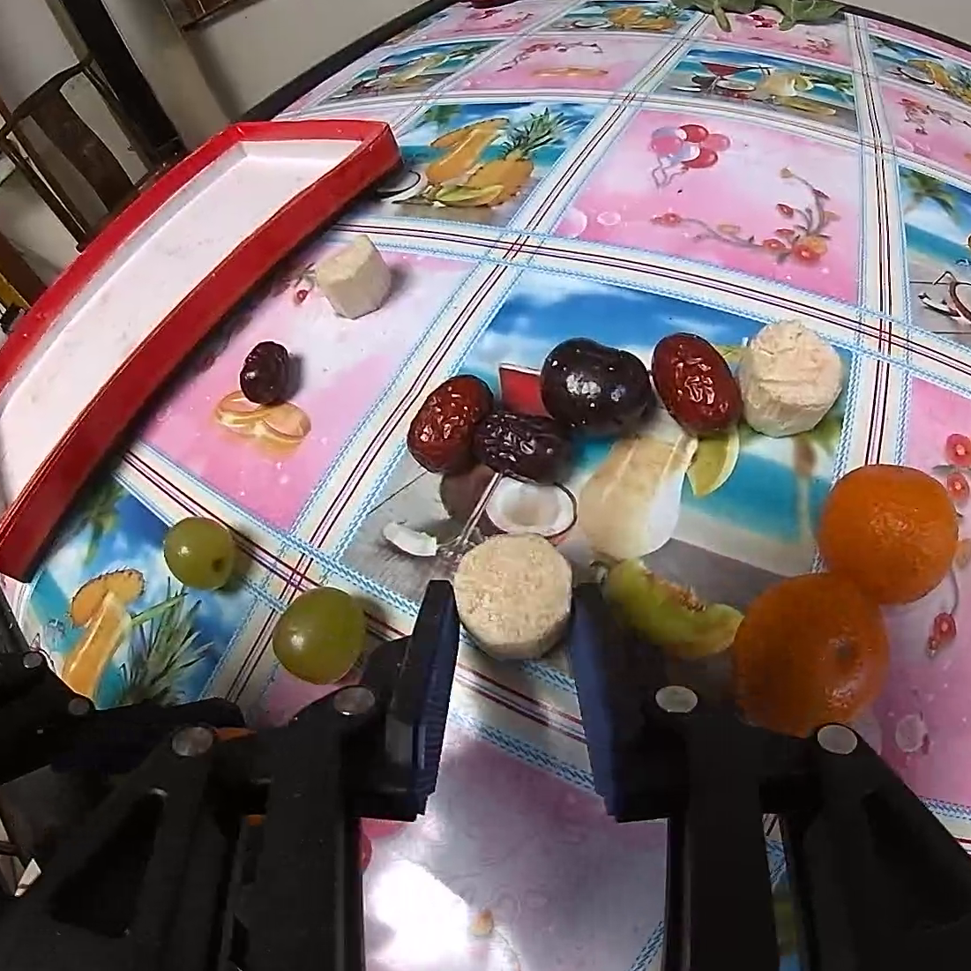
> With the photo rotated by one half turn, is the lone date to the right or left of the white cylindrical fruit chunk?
Right
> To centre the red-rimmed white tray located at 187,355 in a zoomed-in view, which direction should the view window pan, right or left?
Left
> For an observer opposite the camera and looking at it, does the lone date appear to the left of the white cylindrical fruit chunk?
No
